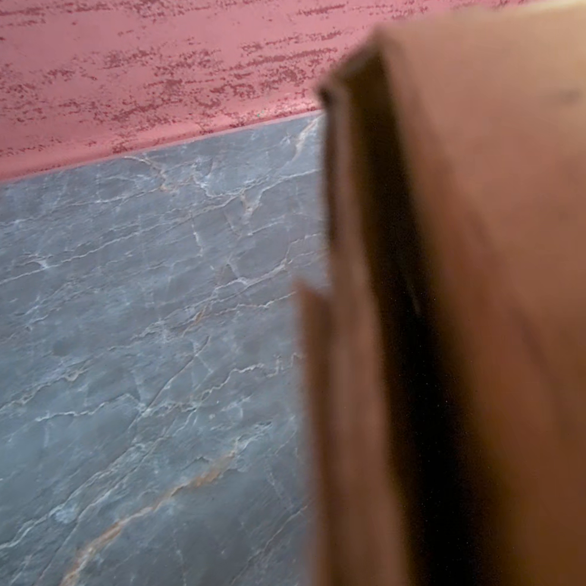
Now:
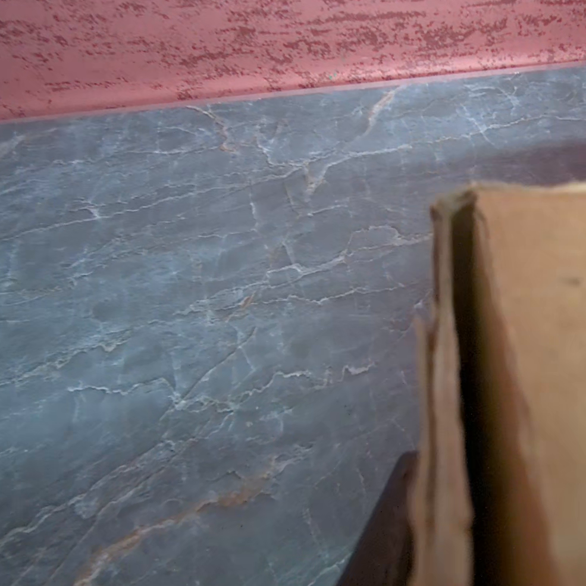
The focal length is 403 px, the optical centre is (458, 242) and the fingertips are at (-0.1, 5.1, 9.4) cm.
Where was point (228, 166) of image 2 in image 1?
[169, 204]
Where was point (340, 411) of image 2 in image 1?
[293, 391]
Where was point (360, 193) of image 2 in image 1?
[294, 210]
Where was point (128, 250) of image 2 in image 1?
[81, 291]
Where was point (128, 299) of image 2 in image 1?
[85, 333]
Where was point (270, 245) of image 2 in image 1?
[215, 266]
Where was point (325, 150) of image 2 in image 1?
[258, 178]
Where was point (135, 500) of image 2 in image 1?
[113, 498]
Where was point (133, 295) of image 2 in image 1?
[90, 329]
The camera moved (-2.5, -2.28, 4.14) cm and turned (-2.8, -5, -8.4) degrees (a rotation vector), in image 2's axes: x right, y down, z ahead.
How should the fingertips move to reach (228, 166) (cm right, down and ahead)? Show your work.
In image 1: (169, 204)
Lens distortion: small, but non-square pixels can throw off triangulation
Depth by eye: about 27.6 cm
Right of the camera: about -15.8 cm
Down from the camera: about -4.9 cm
From the fingertips = (right, down, depth) - fingertips = (-15.8, -4.9, 27.6) - (-0.1, 5.1, 9.4) = (-15.7, -10.0, 18.2) cm
Between the fingers? no
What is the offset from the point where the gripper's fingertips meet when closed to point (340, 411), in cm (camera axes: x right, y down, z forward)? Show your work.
In image 1: (293, 391)
Lens distortion: small
Corrected for the turn = (293, 391) rotated by (2.8, 5, 8.4) degrees = (317, 343)
Parallax in y = 343 - 411 = -68 px
Pixels from centre = 343 - 242 = 101 px
Depth = (focal length * move down - pixels from centre * move ahead) / parallax = (403 * (-2.28) - 101 * 4.14) / (-68) = (-918.84 - 418.14) / (-68) = -1336.98 / (-68) = 19.7 cm
Right of the camera: about -5.8 cm
Down from the camera: about 7.8 cm
From the fingertips = (right, down, depth) - fingertips = (-5.8, 7.8, 19.7) - (-0.1, 5.1, 9.4) = (-5.7, 2.7, 10.3) cm
Between the fingers? no
